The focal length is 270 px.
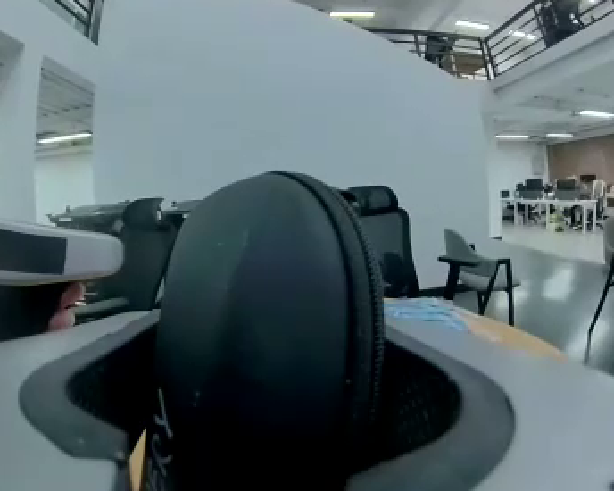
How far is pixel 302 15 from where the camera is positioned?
1708 mm

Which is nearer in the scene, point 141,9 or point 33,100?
point 33,100

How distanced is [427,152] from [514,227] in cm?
360.7

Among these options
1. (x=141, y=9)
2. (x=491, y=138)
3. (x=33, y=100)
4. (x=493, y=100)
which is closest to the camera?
(x=33, y=100)

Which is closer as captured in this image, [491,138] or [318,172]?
[318,172]

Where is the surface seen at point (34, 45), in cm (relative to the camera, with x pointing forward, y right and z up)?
(96.0, -190.2, 129.1)

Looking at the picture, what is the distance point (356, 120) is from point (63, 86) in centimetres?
265.7

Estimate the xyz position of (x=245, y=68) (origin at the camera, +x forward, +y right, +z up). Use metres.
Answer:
(1.733, -0.453, 1.345)

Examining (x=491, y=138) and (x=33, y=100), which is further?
(x=491, y=138)

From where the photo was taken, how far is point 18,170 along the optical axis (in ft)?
3.705

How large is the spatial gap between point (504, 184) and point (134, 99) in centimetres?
569.5

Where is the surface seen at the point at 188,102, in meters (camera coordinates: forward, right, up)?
(1.724, -0.901, 1.067)

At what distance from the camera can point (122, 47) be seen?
1.528 meters

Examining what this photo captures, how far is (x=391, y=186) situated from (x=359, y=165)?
324 millimetres

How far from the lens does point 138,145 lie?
5.719 feet

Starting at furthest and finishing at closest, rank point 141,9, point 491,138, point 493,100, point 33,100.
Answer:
point 491,138 > point 493,100 > point 141,9 > point 33,100

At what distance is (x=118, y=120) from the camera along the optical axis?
167.7 centimetres

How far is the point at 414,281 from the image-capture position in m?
1.551

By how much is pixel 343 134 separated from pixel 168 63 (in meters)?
1.539

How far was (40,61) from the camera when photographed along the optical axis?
105.2 centimetres

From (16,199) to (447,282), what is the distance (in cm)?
265.4

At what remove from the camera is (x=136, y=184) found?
1808 millimetres

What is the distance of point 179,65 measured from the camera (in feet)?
5.393
